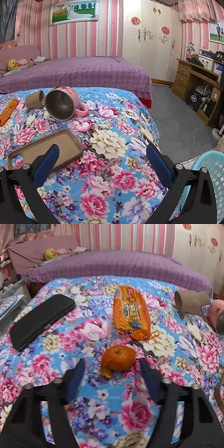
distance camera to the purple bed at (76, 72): 33.0 in
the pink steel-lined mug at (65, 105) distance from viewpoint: 10.0 in
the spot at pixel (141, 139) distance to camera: 7.8 in
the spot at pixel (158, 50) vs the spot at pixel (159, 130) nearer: the spot at pixel (159, 130)
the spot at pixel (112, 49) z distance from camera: 95.7 in
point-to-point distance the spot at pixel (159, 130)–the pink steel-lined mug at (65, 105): 37.8 in
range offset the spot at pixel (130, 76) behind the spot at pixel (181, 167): 32.5 in
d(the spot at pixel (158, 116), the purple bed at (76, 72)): 39.7 in
